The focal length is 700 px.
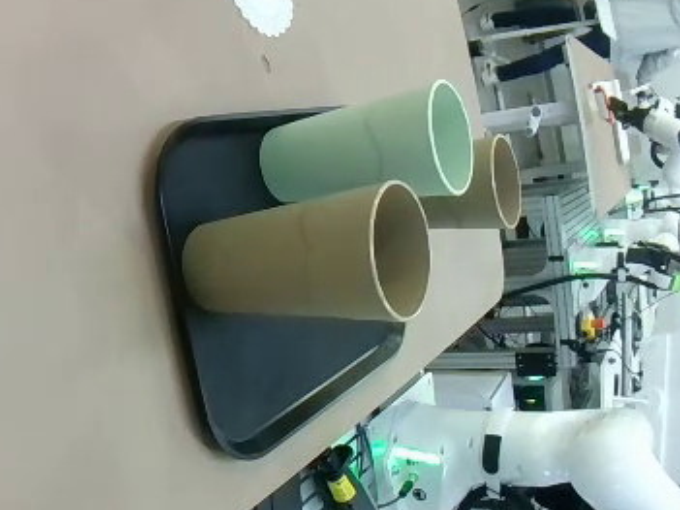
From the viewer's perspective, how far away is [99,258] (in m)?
0.428

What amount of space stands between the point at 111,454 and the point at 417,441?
2.246 ft

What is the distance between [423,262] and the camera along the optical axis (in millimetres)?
468

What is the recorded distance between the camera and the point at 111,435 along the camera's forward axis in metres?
0.421

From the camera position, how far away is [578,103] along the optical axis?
2193 millimetres

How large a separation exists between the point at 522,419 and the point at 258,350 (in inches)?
22.37

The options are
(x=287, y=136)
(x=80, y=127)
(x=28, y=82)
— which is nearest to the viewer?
(x=28, y=82)

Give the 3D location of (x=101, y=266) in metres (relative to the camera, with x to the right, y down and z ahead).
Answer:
(-0.150, 0.006, 0.428)

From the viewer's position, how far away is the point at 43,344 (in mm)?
384

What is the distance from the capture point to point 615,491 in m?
0.838

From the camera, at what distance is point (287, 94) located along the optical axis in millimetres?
631

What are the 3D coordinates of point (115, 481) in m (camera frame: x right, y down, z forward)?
(-0.142, 0.145, 0.419)

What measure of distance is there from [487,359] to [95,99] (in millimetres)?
2301

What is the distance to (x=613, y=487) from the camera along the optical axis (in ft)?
2.748

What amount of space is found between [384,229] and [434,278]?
42.1cm

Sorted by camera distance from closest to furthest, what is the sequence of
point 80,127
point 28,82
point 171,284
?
point 28,82
point 80,127
point 171,284

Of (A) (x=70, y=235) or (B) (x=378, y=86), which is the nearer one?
(A) (x=70, y=235)

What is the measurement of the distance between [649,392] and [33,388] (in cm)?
250.6

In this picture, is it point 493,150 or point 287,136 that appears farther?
point 493,150

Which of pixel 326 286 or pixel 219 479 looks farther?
pixel 219 479

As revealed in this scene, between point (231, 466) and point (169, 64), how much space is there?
1.010 feet

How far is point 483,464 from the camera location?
98.2 cm

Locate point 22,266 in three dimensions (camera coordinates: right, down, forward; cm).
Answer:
(-18.1, 0.5, 37.5)
